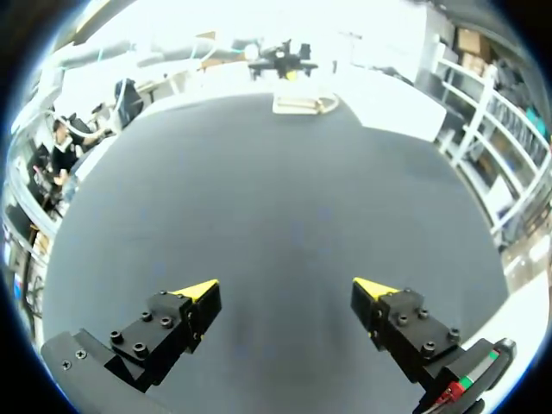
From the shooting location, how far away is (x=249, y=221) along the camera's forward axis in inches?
10.34

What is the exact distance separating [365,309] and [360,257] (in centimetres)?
15.6

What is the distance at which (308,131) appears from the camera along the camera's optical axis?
16.49 inches

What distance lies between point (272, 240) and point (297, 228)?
0.125ft

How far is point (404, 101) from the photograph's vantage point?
15.00 inches

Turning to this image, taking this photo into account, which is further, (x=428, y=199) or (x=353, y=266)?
(x=428, y=199)

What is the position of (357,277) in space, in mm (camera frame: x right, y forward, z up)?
(94, 217, -81)

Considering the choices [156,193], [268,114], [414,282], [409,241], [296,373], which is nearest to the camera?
[296,373]

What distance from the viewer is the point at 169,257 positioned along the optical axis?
0.729 feet

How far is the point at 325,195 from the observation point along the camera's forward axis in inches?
11.65

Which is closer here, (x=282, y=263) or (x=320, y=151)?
(x=282, y=263)

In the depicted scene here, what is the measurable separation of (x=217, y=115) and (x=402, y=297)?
0.61 m

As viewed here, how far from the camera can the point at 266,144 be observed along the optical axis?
37.9cm

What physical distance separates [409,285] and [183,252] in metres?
0.33

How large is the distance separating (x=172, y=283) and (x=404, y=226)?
365mm

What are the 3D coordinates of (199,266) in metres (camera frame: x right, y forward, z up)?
(-0.114, 0.219, -0.068)

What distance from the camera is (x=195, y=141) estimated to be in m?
0.40

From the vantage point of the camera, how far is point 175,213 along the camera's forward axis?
0.27m

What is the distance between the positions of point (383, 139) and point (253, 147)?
0.35m

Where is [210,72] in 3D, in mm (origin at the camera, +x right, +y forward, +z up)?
(-1004, 1748, 1913)

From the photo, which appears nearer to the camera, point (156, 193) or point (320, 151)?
point (156, 193)

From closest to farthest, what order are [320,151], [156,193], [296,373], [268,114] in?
[296,373], [156,193], [320,151], [268,114]

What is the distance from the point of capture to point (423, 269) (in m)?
0.22
